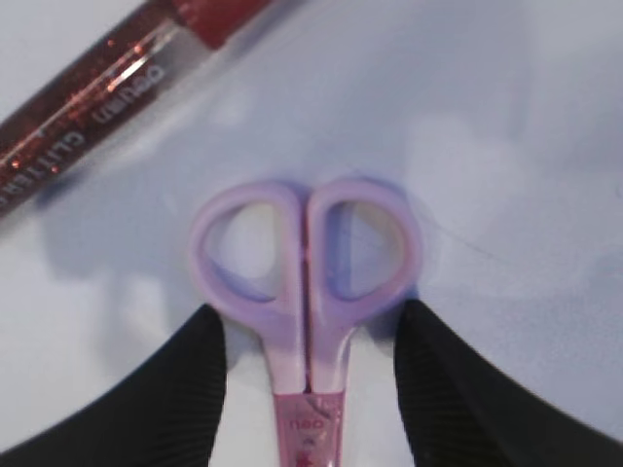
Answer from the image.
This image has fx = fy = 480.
[INFO] the dark red glitter glue tube horizontal offset from tool tip: Left by 0.037 m.
[INFO] the pink plastic scissors gripper-relative location: Left by 0.000 m / up by 0.012 m / back by 0.004 m.
[INFO] vertical aim offset for the dark red glitter glue tube, gripper frame: Up by 0.057 m.
[INFO] the dark red glitter glue tube depth value: 0.089 m.
